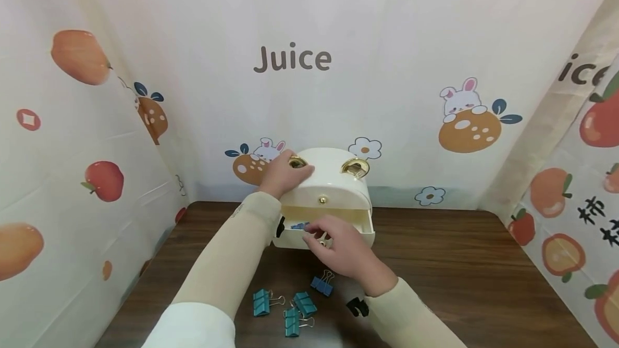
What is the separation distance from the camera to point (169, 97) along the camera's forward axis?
611 millimetres

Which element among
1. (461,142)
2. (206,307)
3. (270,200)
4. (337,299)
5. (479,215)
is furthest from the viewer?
(479,215)

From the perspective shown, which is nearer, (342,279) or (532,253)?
(342,279)

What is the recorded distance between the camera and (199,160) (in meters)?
0.70

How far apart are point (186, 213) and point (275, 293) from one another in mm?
445

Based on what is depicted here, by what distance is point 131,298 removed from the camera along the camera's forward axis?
549mm

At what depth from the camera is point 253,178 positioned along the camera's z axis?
72.2 cm

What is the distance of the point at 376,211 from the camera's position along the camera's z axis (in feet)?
2.57

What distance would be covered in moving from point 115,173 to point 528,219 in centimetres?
102.3

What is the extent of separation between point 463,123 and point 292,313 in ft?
2.06

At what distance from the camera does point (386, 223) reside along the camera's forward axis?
0.74 metres

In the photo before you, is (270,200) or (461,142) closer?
(270,200)

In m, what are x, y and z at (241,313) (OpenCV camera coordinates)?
(-0.147, 0.332, 0.516)

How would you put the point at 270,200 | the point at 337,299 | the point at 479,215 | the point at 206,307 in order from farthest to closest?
the point at 479,215 > the point at 337,299 > the point at 270,200 > the point at 206,307

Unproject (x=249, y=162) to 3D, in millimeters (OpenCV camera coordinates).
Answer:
(-169, -36, 683)

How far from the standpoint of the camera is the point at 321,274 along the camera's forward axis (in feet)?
1.90

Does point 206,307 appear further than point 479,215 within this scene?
No

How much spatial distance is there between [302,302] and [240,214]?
285 millimetres

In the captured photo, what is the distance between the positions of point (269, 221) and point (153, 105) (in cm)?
47.8

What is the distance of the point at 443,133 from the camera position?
24.17 inches

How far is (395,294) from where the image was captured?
1.164ft

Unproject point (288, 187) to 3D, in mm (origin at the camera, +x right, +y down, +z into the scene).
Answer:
(-43, 31, 490)

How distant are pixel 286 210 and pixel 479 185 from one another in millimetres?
590
